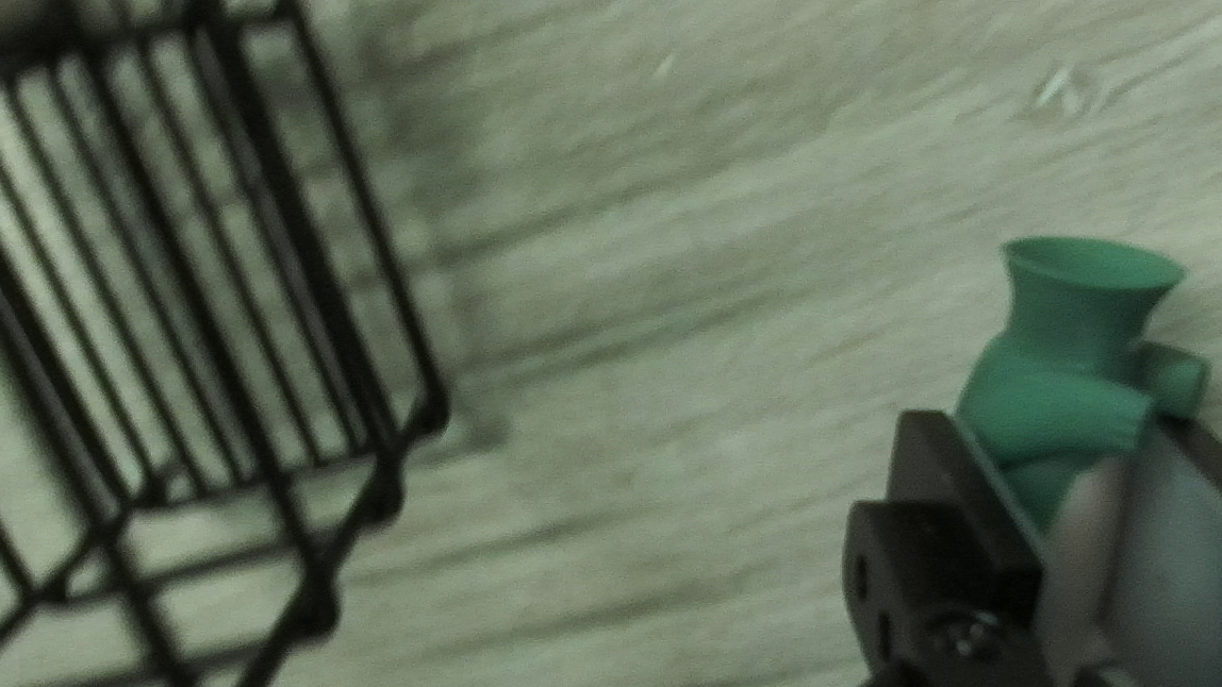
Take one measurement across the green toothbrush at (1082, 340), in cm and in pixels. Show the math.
Real size ~ 3.4 cm
Opposite edges: (965, 429), (1180, 268)
Size in pixels = sqrt((1180 - 965)**2 + (429 - 268)**2) = 269 px
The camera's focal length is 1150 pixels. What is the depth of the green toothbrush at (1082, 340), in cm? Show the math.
Depth = focal length * real size / size in pixels = 1150 * 3.4 / 269 = 14.5 cm
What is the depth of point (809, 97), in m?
0.166
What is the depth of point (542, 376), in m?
0.188
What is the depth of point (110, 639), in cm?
21.9
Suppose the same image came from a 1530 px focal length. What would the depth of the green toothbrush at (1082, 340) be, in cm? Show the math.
Depth = focal length * real size / size in pixels = 1530 * 3.4 / 269 = 19.3 cm
